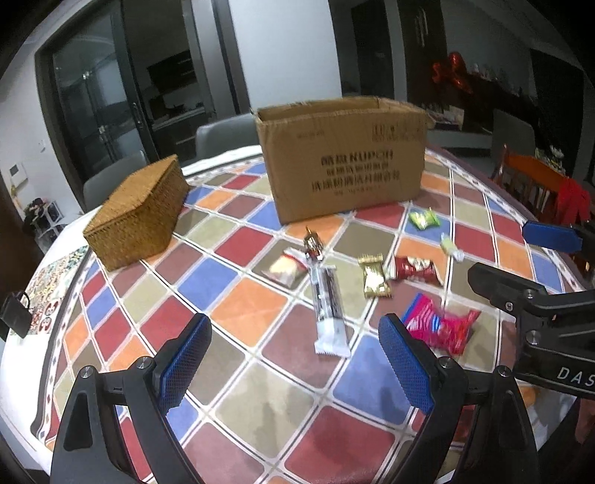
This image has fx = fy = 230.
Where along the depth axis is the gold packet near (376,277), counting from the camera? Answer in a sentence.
The gold packet near (376,277) appears at a camera distance of 23.1 centimeters.
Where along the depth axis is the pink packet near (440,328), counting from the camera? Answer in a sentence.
The pink packet near (440,328) appears at a camera distance of 15.5 centimeters.
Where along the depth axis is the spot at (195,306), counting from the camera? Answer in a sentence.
The spot at (195,306) appears at a camera distance of 24.7 centimeters.
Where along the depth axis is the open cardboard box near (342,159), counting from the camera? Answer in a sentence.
The open cardboard box near (342,159) appears at a camera distance of 26.8 centimeters.
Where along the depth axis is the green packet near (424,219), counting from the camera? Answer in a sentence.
The green packet near (424,219) appears at a camera distance of 28.2 centimeters.
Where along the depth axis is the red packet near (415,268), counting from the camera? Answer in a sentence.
The red packet near (415,268) appears at a camera distance of 21.8 centimeters.
